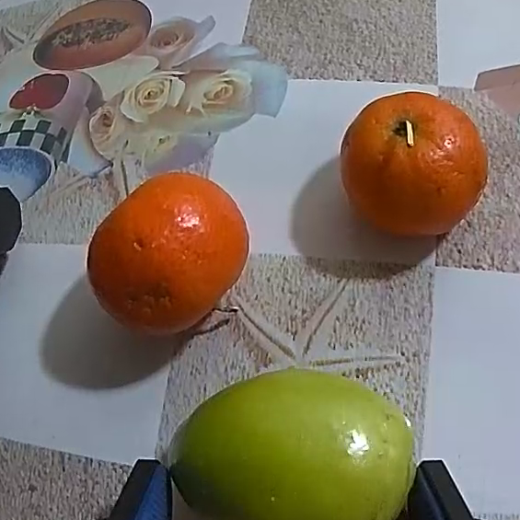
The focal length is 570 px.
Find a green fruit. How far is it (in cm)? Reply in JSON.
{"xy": [299, 462], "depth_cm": 9.9}
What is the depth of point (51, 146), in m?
0.178
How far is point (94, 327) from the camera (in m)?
0.155
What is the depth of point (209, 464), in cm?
10.5
